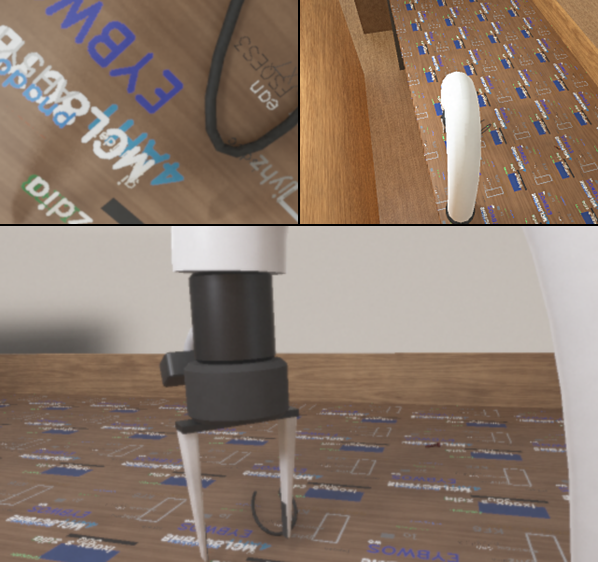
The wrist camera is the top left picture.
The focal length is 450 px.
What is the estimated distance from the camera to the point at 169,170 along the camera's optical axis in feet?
0.510

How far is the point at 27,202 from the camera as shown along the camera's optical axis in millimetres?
154

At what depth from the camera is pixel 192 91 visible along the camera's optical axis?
0.144 m

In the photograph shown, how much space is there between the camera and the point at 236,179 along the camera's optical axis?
0.160 metres

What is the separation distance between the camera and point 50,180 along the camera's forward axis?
0.152 m

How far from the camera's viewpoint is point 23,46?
0.132m

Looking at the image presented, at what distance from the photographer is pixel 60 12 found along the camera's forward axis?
5.07 inches

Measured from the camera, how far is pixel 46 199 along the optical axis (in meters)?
0.155

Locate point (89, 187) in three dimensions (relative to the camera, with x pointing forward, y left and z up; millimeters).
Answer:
(155, 20, -26)

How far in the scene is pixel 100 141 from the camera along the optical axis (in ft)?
0.485
